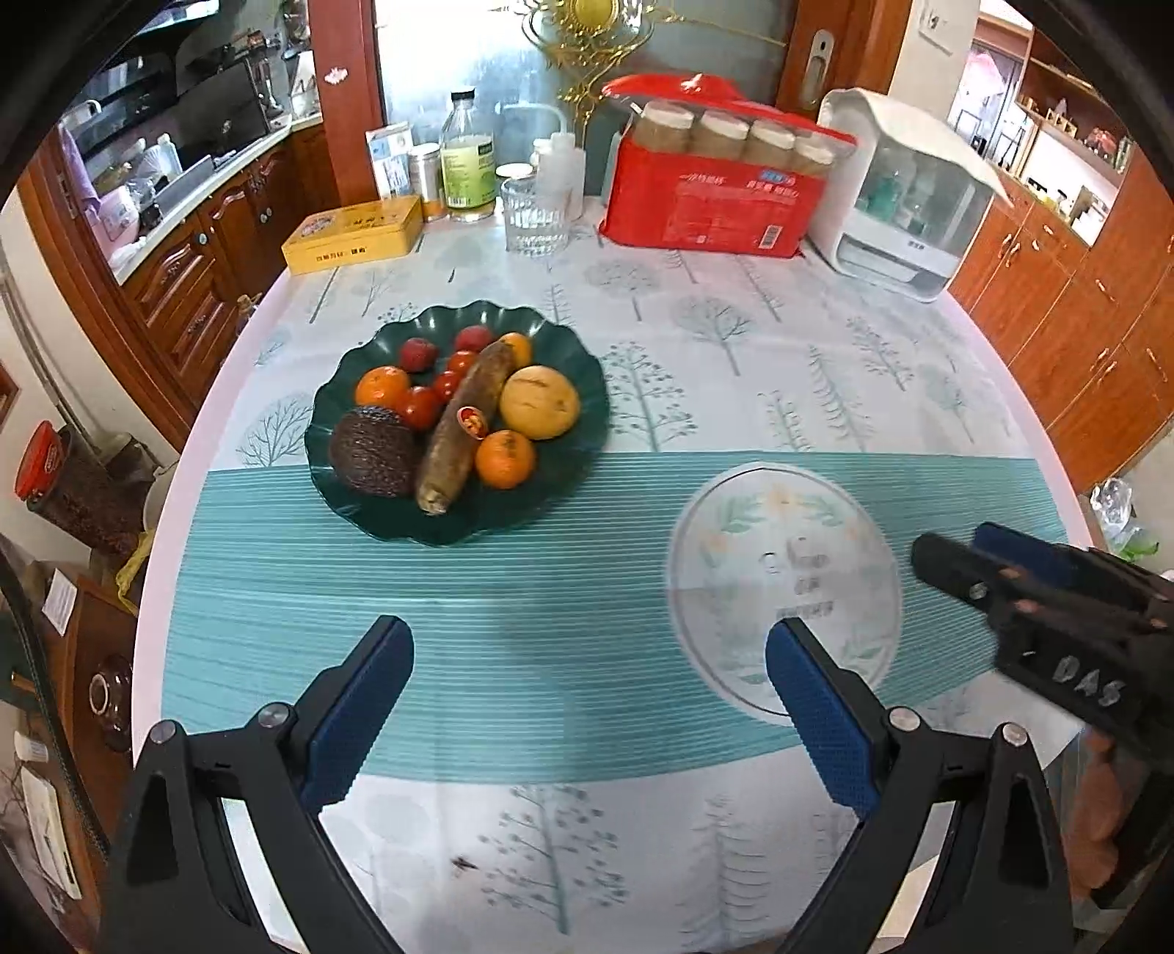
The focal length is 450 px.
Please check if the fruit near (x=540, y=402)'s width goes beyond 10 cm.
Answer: No
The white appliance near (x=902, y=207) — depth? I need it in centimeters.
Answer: Around 41.9 cm.
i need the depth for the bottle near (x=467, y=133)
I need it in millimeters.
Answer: 424 mm.
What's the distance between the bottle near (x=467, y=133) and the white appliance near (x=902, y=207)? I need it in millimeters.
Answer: Looks like 605 mm.
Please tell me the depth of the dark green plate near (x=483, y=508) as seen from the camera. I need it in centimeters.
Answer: Close to 30.0 cm.
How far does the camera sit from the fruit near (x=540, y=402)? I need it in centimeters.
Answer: Approximately 29.9 cm.
